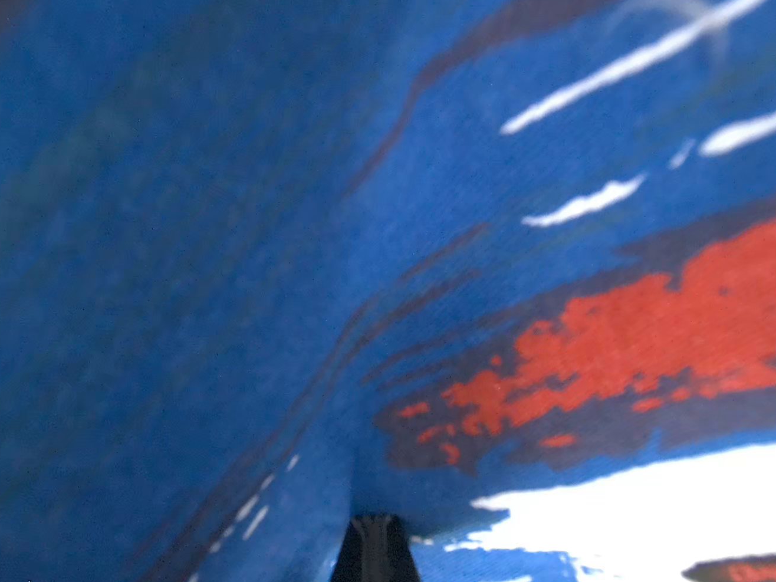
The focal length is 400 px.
Give me the side offset to the fabric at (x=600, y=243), measured from the fingertips. -> 3.0 cm right
Find the depth of the fabric. -> approximately 5.4 cm
